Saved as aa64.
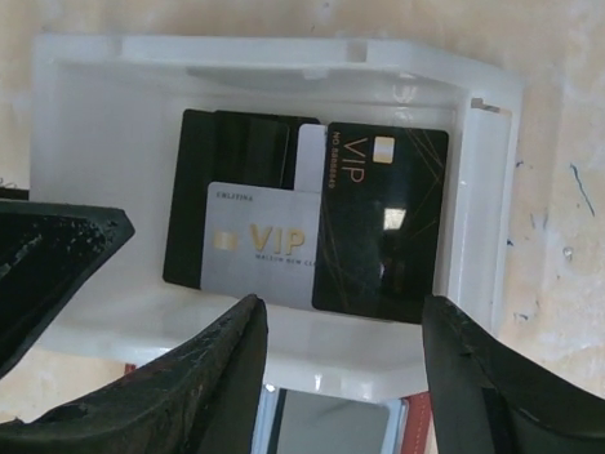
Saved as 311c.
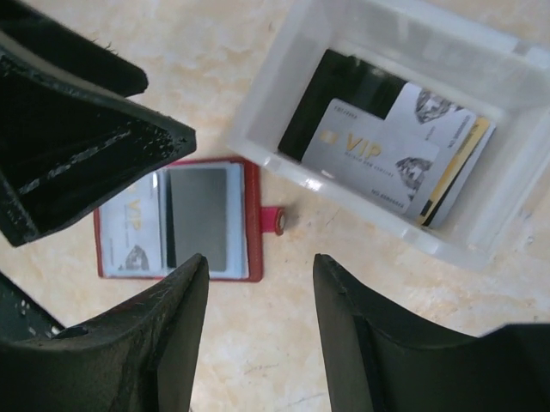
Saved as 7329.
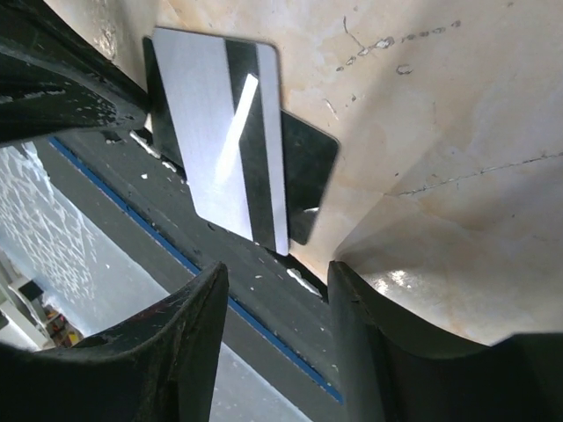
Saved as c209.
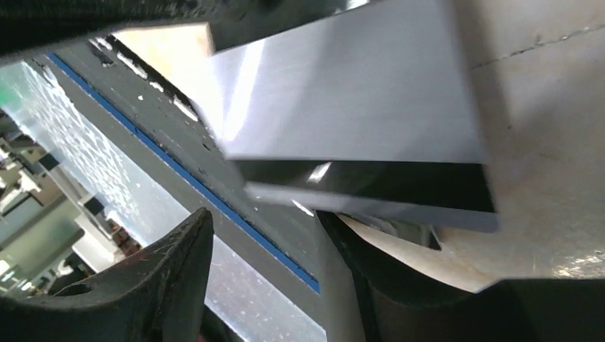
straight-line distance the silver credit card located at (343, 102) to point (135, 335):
6.3 cm
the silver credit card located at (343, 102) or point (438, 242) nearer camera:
the silver credit card located at (343, 102)
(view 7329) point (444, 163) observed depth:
9.8 cm
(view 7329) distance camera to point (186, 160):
16.6 cm
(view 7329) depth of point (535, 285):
10.2 cm
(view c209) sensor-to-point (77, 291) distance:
6.7 cm
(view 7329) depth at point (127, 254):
26.5 cm
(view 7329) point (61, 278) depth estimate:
45.8 cm
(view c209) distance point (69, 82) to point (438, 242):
23.6 cm
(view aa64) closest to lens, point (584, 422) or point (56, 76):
point (584, 422)
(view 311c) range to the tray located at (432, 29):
20.2 cm
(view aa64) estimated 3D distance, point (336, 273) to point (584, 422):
19.0 cm
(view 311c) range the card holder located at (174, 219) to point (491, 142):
25.0 cm
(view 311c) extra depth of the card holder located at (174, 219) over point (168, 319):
22.6 cm
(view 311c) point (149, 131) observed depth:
15.7 cm
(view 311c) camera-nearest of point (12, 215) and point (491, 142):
point (12, 215)
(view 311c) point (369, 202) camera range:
21.3 cm
